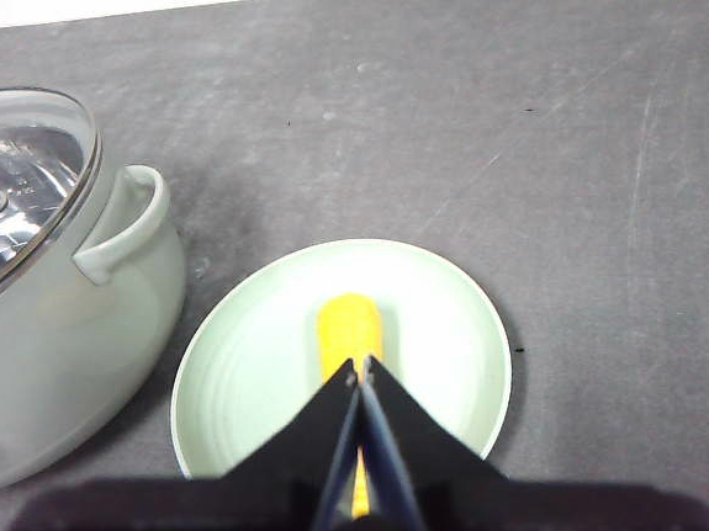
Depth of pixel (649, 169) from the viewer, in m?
~0.412 metres
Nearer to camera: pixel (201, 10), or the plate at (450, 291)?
the plate at (450, 291)
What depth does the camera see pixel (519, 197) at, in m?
~0.422 metres
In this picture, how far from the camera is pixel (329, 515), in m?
~0.086 metres
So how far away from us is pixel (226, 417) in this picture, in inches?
~13.6 inches
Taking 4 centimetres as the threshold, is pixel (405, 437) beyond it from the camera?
yes
